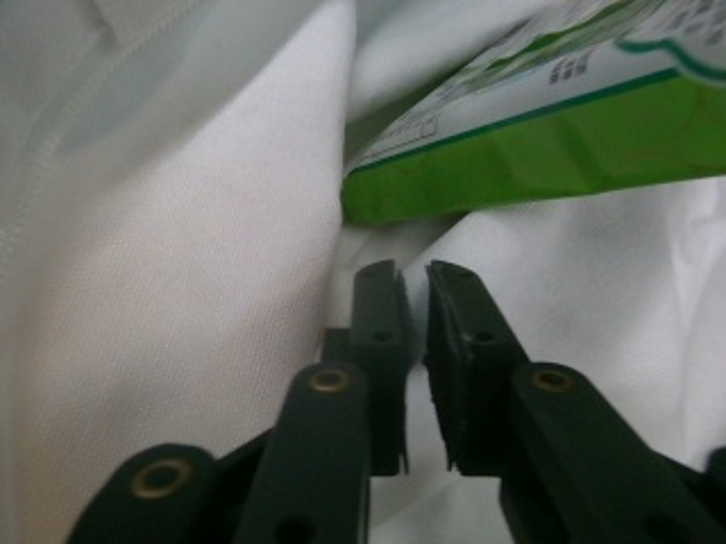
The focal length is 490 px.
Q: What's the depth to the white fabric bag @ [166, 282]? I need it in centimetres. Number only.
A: 10.0
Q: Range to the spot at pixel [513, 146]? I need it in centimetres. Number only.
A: 9.9
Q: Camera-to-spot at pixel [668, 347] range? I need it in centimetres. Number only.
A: 14.6
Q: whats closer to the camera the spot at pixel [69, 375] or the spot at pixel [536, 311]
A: spot at pixel [69, 375]
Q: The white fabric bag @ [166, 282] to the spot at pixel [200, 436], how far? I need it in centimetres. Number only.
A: 3.2
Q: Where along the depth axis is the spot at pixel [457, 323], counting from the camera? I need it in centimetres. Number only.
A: 8.2
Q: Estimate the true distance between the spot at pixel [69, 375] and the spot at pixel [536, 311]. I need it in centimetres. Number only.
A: 10.7
